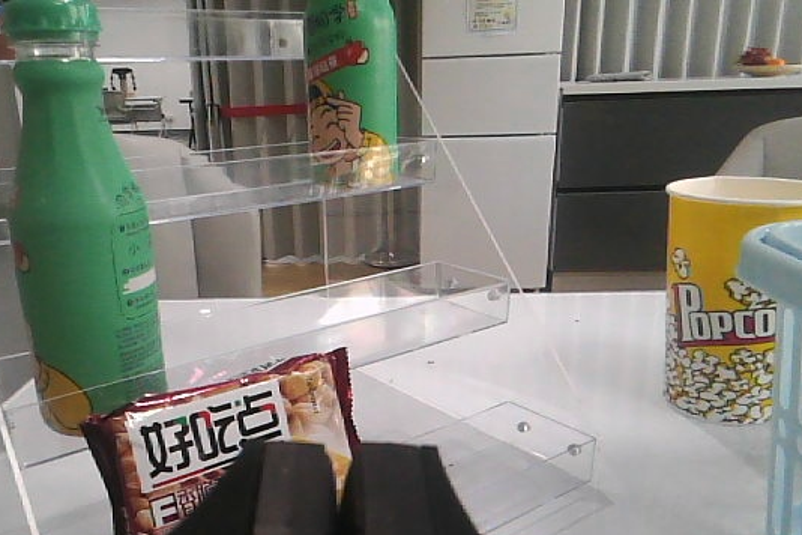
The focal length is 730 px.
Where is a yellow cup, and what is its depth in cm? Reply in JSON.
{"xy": [720, 346], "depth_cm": 56.1}
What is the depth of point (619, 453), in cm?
54.7
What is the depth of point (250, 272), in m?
1.677
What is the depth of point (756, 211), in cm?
51.2
